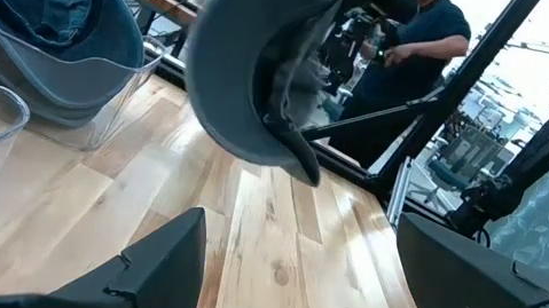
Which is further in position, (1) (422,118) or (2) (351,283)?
(1) (422,118)

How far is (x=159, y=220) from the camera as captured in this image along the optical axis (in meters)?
0.372

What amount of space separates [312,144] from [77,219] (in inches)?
21.04

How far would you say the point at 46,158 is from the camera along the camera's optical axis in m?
0.362

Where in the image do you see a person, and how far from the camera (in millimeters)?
[422,26], 1750 millimeters

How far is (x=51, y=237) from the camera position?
0.287 metres

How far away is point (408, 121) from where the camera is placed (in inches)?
30.89

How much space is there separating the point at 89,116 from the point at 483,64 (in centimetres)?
69.1

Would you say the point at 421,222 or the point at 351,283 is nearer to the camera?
the point at 421,222

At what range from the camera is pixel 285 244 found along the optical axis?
17.99 inches

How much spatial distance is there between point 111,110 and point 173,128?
9.4 centimetres

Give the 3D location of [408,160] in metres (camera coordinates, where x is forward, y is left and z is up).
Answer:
(0.801, -0.292, -0.015)

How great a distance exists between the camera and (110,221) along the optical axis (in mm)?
336

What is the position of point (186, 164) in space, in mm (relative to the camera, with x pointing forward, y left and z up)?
(497, 117, -14)

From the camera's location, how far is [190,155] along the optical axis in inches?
20.77

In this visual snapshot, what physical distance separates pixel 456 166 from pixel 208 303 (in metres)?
3.578

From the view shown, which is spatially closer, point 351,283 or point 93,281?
point 93,281

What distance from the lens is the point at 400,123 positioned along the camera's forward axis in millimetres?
798
